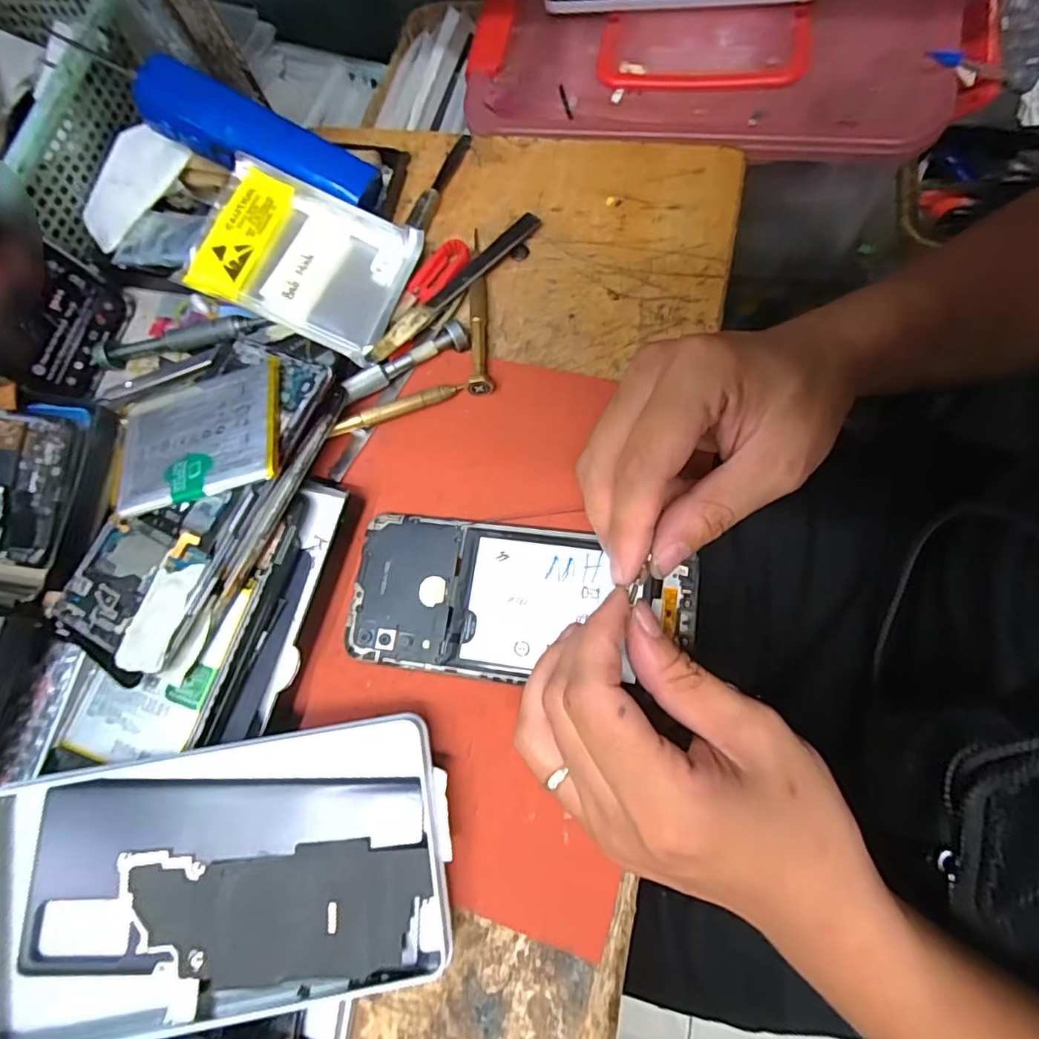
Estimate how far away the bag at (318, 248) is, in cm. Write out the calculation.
Opposite edges: (213, 217), (399, 301)
Physical size across the view ≈ 11.1 cm
Size in the image = sqrt((399 - 213)^2 + (301 - 217)^2) = 204 px
Focal length ≈ 570 px
Depth = focal length * physical size / size in the image = 570 * 11.1 / 204 = 31.0 cm
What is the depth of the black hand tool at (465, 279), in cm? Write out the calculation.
Opposite edges: (368, 359), (540, 218)
Physical size across the view ≈ 12.4 cm
Size in the image = sqrt((540 - 368)^2 + (359 - 218)^2) = 222 px
Depth = focal length * physical size / size in the image = 570 * 12.4 / 222 = 31.8 cm
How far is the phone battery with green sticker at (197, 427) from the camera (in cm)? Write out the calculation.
Opposite edges: (114, 513), (277, 360)
Physical size across the view ≈ 10.8 cm
Size in the image = sqrt((277 - 114)^2 + (513 - 360)^2) = 224 px
Depth = focal length * physical size / size in the image = 570 * 10.8 / 224 = 27.5 cm
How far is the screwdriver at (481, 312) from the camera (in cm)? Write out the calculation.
Opposite edges: (477, 230), (477, 395)
Physical size across the view ≈ 9.1 cm
Size in the image = 395 - 230 = 165 px
Depth = focal length * physical size / size in the image = 570 * 9.1 / 165 = 31.4 cm
